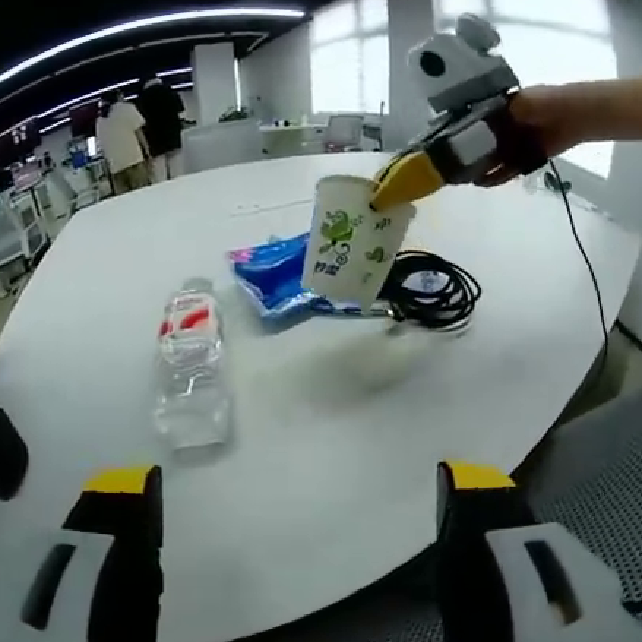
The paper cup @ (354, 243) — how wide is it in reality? Approx. 5.8 centimetres.
